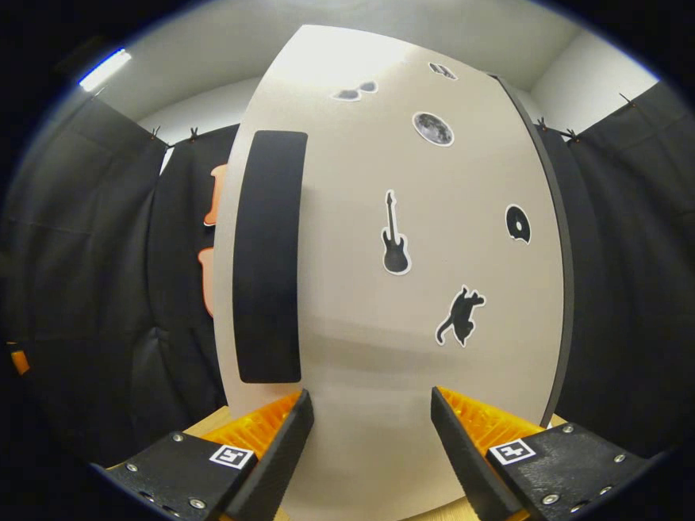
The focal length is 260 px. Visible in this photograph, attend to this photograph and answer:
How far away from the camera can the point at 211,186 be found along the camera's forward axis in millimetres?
908

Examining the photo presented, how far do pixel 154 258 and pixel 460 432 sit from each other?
1158 mm

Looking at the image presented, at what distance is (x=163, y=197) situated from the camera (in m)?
0.904

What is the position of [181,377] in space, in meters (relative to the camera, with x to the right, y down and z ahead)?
(-0.717, 0.536, 0.793)

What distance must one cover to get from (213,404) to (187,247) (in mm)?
785

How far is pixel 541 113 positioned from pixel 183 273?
256.4 cm

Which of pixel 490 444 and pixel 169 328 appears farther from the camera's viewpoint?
pixel 169 328

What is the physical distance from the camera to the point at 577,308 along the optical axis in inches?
26.97

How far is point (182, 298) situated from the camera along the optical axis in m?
0.874

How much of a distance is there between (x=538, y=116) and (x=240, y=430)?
2.292 meters

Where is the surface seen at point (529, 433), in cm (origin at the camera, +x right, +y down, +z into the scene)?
(7.3, 8.0, 6.0)

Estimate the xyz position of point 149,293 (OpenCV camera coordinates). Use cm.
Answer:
(-81.9, 13.1, 80.4)

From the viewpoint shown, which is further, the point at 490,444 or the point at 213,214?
the point at 213,214

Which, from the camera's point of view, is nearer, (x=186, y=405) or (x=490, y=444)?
(x=490, y=444)

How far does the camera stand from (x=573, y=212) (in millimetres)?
754

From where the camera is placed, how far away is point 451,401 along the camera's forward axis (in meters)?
0.117

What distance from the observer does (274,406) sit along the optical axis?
115 mm

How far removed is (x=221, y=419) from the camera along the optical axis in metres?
0.633

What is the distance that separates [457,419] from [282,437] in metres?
0.086

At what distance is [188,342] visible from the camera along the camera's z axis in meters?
0.866

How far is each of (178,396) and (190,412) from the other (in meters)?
0.110
